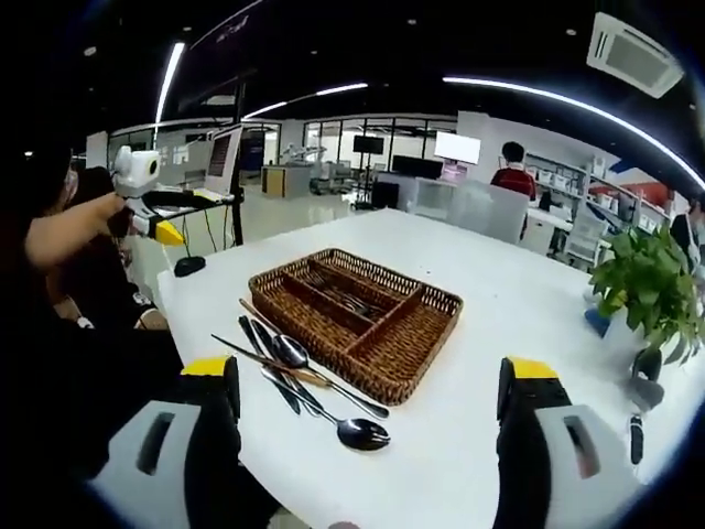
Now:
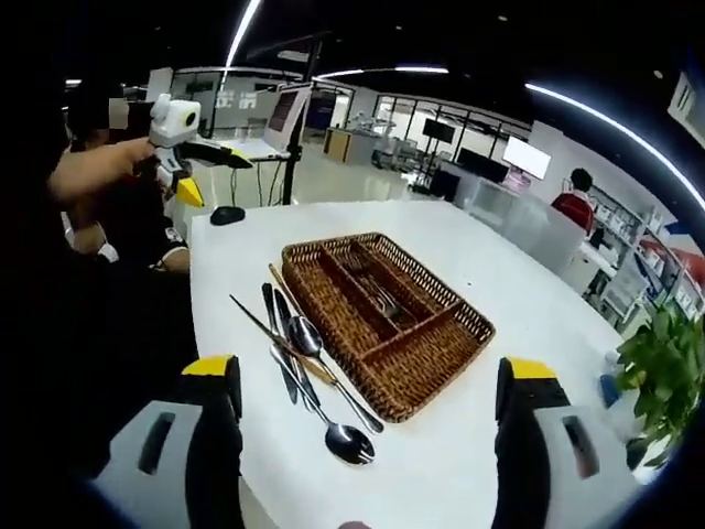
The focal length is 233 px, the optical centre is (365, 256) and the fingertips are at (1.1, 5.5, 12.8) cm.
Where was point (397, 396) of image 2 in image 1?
[390, 381]
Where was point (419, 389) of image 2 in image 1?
[409, 369]
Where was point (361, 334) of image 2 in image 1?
[341, 337]
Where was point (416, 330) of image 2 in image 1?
[389, 318]
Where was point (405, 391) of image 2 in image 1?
[397, 374]
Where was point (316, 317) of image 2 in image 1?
[295, 332]
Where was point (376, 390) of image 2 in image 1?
[369, 379]
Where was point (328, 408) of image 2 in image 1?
[331, 408]
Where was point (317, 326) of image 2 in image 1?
[298, 339]
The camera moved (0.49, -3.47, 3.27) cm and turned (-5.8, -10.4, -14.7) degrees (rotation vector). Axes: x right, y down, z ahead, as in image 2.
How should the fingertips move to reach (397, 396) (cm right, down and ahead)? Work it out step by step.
Same point in image 1: (390, 381)
Lens distortion: too large to triangulate
Depth by eye ≈ 28.1 cm
Right of the camera ≈ 4.4 cm
Down from the camera ≈ 19.5 cm
From the fingertips = (right, down, depth) - fingertips = (4.4, 19.5, 28.1) - (1.1, 5.5, 12.8) = (3.3, 14.0, 15.3) cm
Would closing now pinch that exact spot? no
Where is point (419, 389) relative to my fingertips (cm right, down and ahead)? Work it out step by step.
Same point in image 1: (409, 369)
Lens distortion: too large to triangulate
Depth by eye ≈ 29.5 cm
Right of the camera ≈ 7.8 cm
Down from the camera ≈ 19.5 cm
From the fingertips = (right, down, depth) - fingertips = (7.8, 19.5, 29.5) - (1.1, 5.5, 12.8) = (6.7, 14.0, 16.7) cm
Would closing now pinch that exact spot? no
